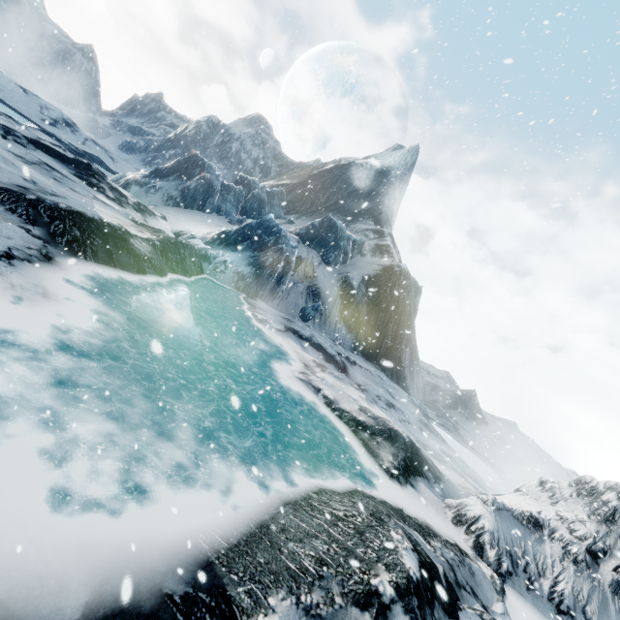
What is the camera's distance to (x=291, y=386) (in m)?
11.3

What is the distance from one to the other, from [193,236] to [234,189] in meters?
16.6

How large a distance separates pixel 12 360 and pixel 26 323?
3.64ft

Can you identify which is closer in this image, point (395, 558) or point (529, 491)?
point (395, 558)

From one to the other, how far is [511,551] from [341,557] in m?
7.26

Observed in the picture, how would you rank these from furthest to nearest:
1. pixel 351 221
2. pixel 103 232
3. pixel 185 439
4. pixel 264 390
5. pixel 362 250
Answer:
1. pixel 351 221
2. pixel 362 250
3. pixel 103 232
4. pixel 264 390
5. pixel 185 439

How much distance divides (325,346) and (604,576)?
46.5ft

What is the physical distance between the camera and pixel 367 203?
154 feet

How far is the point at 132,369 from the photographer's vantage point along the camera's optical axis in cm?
663

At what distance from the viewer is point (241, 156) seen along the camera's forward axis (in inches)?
2972

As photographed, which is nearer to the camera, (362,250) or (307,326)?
(307,326)

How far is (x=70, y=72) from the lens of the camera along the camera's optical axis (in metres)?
79.9

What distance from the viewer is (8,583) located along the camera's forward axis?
262 centimetres

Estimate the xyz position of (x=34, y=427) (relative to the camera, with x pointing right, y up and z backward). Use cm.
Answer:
(-369, -158, -415)

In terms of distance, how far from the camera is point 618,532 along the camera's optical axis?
960cm

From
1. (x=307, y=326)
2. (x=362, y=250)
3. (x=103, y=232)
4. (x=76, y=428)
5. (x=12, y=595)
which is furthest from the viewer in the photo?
(x=362, y=250)

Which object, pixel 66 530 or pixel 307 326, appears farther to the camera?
pixel 307 326

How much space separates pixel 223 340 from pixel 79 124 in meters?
80.8

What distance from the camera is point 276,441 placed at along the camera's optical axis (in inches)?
302

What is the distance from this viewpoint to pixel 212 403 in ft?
24.2

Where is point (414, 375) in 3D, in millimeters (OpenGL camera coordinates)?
(10823, -6796, -32219)

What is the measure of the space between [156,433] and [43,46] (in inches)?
4602

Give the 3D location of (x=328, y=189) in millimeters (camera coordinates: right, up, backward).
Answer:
(2853, 18213, -46812)
